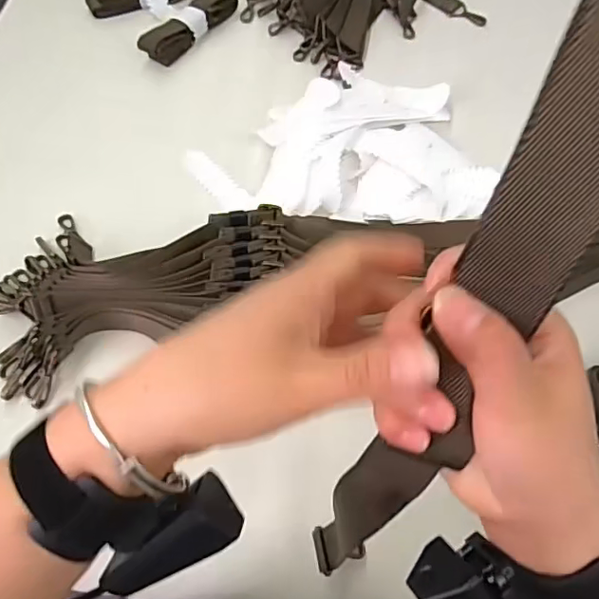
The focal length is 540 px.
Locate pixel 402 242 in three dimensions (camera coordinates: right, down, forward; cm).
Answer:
(4.8, -2.6, 25.8)

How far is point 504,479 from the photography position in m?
0.220

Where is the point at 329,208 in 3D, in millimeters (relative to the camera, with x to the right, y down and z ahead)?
(37, -116, 713)

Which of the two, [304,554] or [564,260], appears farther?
[304,554]

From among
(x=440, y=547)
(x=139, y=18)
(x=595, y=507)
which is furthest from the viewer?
(x=139, y=18)

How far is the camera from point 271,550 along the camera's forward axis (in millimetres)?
506

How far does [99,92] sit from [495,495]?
2.644ft

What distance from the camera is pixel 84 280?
0.603 metres

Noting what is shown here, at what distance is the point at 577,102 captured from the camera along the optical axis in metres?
0.184

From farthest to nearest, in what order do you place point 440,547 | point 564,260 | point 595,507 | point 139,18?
point 139,18 > point 440,547 > point 595,507 > point 564,260

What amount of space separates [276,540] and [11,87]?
0.734m

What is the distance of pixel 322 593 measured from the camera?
48.2 centimetres

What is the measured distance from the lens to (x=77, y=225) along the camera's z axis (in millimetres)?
677

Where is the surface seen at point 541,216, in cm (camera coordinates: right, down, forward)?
(8.5, -2.8, 19.8)

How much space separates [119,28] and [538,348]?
2.877ft

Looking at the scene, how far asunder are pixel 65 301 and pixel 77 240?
90mm

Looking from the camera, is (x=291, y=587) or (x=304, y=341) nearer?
(x=304, y=341)

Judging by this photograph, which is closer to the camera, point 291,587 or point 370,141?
point 291,587

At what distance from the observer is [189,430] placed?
0.657ft

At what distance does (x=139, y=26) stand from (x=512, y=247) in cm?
85.6

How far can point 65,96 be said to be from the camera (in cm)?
80.5

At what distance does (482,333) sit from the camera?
0.203 meters

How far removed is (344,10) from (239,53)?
0.596 feet
